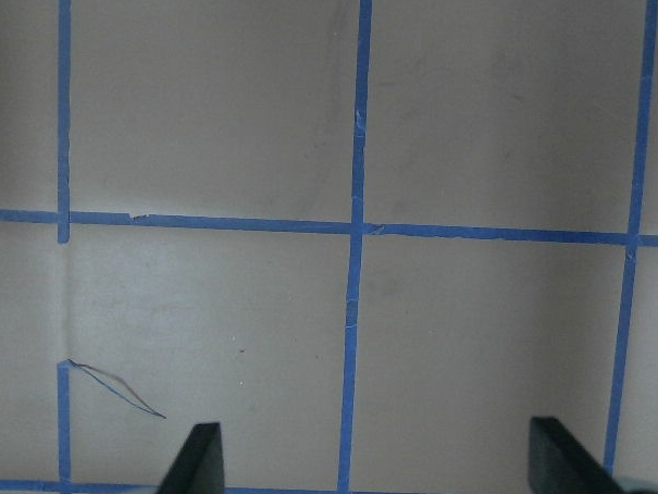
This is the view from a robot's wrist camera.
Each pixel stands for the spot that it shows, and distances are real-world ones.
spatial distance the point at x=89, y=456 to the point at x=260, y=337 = 186 millimetres
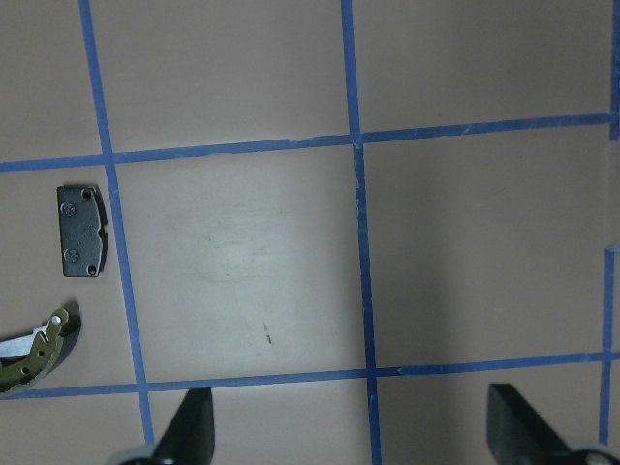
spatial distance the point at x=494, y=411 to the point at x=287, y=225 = 322 millimetres
